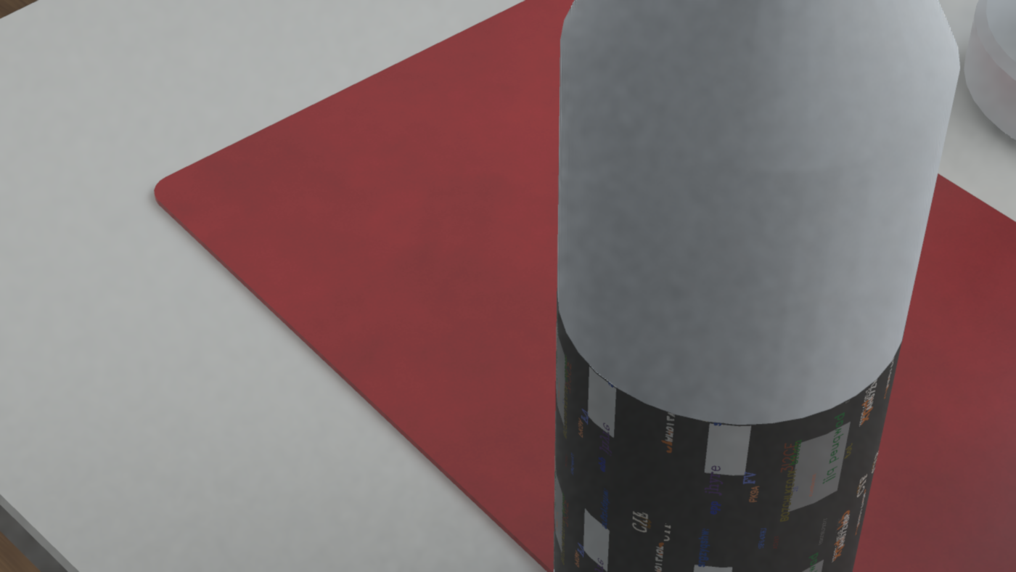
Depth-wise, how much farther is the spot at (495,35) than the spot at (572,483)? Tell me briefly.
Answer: About 324 mm further away.
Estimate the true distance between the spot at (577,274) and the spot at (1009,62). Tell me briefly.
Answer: The distance is about 373 mm.
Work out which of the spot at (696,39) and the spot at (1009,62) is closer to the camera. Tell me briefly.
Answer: The spot at (696,39) is closer to the camera.
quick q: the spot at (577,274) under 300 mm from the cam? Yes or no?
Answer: No
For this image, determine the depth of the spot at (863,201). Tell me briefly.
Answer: Its depth is about 355 mm.
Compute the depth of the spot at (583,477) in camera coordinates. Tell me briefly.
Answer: Its depth is about 443 mm.
